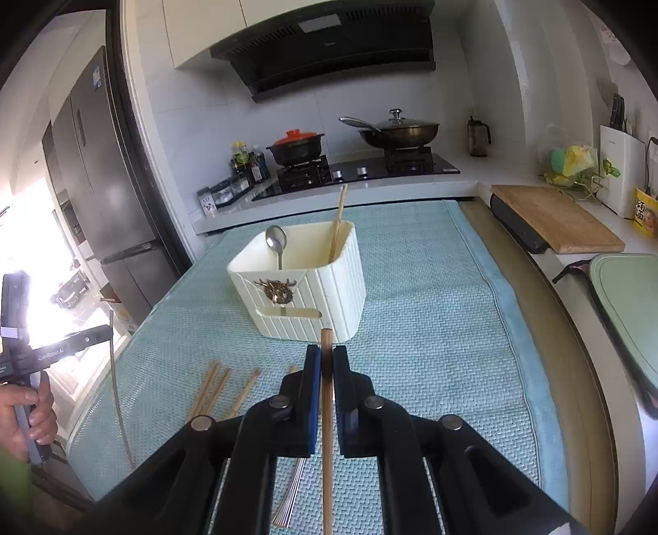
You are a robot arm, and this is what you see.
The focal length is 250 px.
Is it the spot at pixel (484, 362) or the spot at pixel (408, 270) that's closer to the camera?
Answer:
the spot at pixel (484, 362)
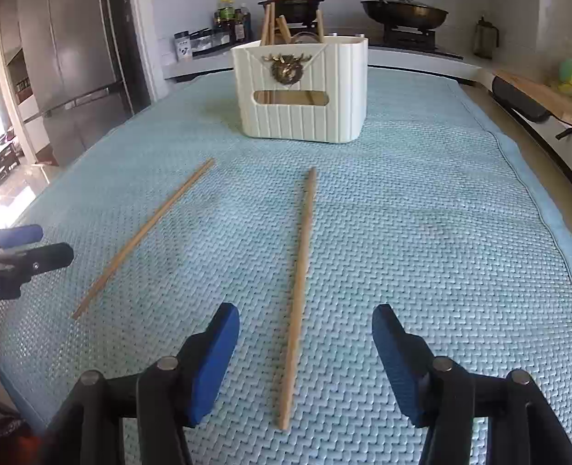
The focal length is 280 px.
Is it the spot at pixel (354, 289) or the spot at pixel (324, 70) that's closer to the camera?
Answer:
the spot at pixel (354, 289)
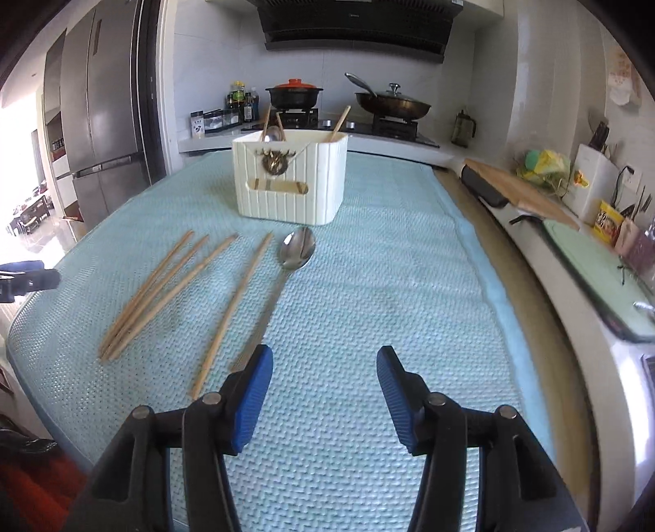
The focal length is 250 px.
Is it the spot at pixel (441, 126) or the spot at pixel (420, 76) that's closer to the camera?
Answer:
the spot at pixel (420, 76)
